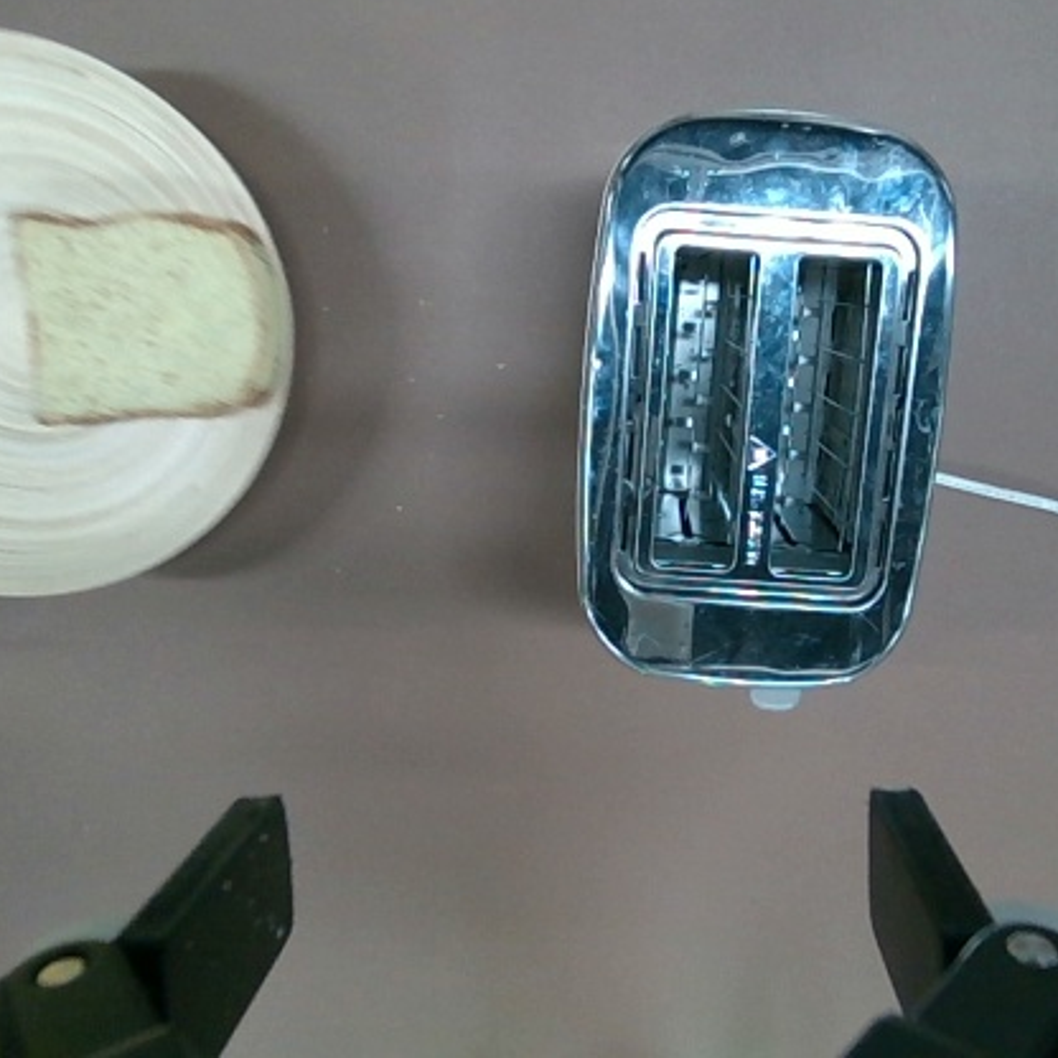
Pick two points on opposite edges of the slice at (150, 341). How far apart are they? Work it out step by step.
True span ≈ 11.8 cm
Edges: (144, 215), (155, 416)
Span in pixels = sqrt((155 - 144)^2 + (416 - 215)^2) = 201 px
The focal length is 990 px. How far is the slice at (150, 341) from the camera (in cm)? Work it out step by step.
Distance from the camera = focal length * true span / span in pixels = 990 * 11.8 / 201 = 58.1 cm
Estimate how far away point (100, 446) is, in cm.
59.6
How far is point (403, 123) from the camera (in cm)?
57.7
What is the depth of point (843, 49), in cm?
56.8
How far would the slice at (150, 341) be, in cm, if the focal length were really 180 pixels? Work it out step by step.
Distance from the camera = focal length * true span / span in pixels = 180 * 11.8 / 201 = 10.6 cm
